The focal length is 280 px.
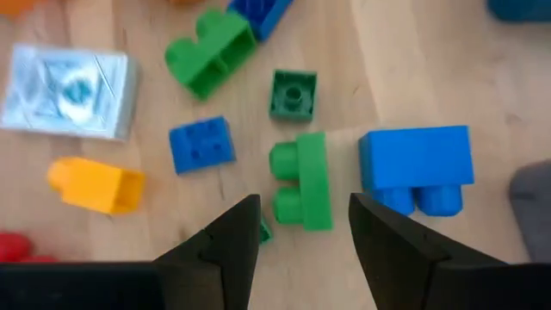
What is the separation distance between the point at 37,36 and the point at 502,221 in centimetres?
39.5

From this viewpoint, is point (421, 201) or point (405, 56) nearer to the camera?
point (421, 201)

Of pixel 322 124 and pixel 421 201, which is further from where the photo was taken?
pixel 322 124

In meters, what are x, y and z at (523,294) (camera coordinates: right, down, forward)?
(0.034, 0.019, 0.038)

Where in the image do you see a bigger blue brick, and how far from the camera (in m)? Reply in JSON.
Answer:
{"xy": [417, 169], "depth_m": 0.171}

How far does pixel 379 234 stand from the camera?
0.259ft

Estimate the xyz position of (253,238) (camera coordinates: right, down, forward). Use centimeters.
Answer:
(-0.7, 2.6, 8.8)

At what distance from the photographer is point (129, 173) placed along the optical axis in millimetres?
193

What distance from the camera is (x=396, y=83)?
212 millimetres

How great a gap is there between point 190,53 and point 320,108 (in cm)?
10.2

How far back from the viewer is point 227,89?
218mm

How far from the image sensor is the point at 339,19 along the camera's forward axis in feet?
0.73

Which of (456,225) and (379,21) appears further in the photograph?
(379,21)

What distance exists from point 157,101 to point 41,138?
0.10 m

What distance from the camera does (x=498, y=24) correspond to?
8.42 inches

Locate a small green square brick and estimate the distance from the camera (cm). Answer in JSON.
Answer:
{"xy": [293, 93], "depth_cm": 19.5}

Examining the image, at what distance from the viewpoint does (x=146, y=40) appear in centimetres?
22.8

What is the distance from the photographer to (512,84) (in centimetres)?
20.7

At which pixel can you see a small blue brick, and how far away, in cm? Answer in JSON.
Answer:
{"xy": [200, 143], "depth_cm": 19.5}

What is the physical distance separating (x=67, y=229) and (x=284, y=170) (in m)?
0.17
